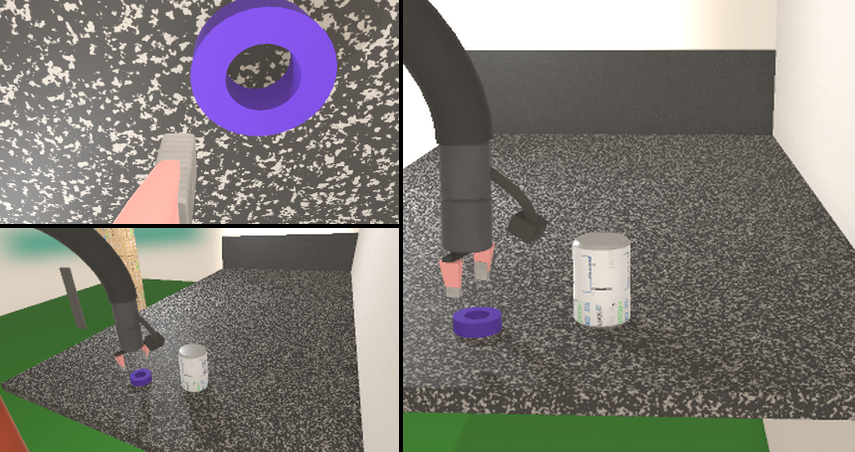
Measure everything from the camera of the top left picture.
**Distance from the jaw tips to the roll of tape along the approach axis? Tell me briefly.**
4.5 centimeters more.

